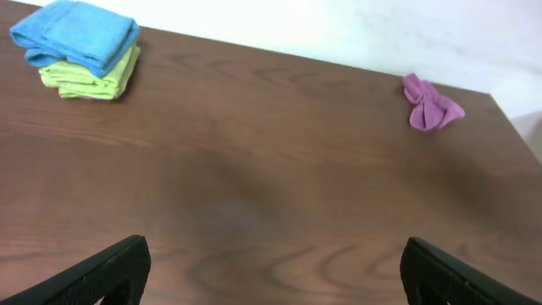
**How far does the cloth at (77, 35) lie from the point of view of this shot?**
17.8in.

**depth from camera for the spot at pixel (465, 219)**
24.1in.

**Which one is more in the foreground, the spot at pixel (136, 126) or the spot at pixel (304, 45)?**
The spot at pixel (136, 126).

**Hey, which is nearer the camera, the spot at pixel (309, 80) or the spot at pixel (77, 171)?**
The spot at pixel (77, 171).

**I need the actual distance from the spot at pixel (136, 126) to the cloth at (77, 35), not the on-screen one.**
6.8in.

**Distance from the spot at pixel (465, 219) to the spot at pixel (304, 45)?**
23.4in.

